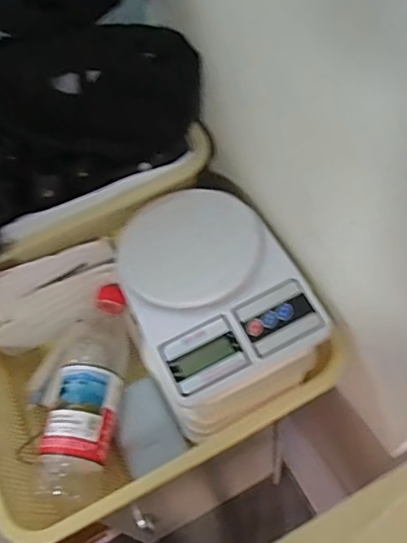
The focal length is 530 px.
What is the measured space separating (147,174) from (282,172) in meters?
0.154

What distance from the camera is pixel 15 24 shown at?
1.699ft

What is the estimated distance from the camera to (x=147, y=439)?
1.786ft

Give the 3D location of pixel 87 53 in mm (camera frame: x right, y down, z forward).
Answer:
(-115, -216, 545)

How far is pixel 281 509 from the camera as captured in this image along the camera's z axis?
1.173 m

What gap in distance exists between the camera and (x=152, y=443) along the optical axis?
0.542 m

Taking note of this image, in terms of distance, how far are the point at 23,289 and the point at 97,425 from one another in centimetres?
16.8

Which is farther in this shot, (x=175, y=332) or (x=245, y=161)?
(x=245, y=161)

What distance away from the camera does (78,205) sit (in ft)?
1.795

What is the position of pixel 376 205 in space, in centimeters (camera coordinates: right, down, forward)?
(11.7, -4.4, 36.2)

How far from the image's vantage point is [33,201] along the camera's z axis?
52.1 centimetres

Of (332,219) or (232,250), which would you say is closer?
(332,219)

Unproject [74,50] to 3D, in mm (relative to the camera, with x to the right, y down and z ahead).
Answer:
(-126, -216, 540)

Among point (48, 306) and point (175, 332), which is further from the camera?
point (48, 306)

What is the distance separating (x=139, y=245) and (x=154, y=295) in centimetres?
6.1

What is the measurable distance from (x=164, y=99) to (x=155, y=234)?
0.478 feet

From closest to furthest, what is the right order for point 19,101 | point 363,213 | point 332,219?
1. point 363,213
2. point 332,219
3. point 19,101

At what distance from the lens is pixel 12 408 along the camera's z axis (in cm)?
58.4

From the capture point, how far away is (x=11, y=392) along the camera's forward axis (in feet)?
1.986

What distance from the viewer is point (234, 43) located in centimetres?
47.0

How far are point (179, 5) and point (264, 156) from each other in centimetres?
17.2

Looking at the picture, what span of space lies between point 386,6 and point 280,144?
0.647 ft

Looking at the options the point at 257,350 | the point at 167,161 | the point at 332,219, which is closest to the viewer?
the point at 332,219
